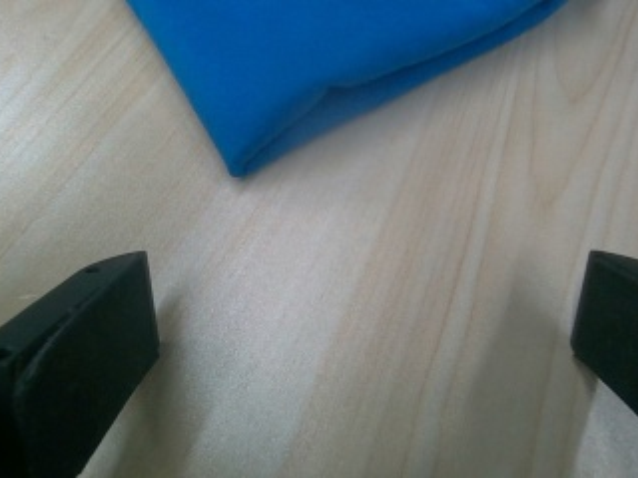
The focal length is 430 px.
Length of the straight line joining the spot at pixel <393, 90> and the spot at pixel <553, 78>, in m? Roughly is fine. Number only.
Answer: 0.05
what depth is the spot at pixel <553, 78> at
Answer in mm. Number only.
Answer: 134
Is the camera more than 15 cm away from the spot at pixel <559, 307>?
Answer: Nope
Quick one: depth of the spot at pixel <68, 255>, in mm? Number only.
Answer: 107
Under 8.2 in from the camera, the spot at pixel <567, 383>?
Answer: Yep
